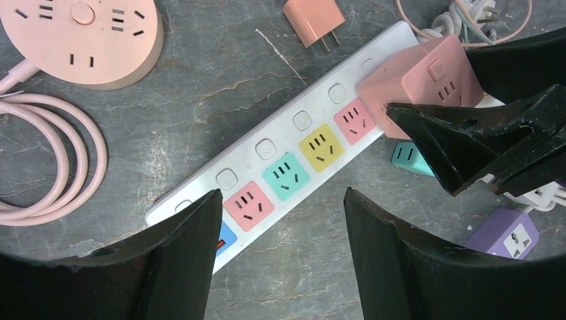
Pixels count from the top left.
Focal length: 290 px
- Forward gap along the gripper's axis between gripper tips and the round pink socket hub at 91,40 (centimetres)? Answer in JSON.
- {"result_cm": 12.3}
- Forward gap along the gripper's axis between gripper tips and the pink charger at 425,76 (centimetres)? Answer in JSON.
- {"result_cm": 9.5}
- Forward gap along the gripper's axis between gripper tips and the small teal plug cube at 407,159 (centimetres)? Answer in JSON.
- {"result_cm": 10.7}
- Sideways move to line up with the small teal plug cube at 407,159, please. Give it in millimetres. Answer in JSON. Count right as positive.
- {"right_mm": 125}
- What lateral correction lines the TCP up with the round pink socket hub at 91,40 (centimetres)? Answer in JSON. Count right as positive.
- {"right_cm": -14.2}
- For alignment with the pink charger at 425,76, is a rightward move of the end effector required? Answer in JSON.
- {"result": true}
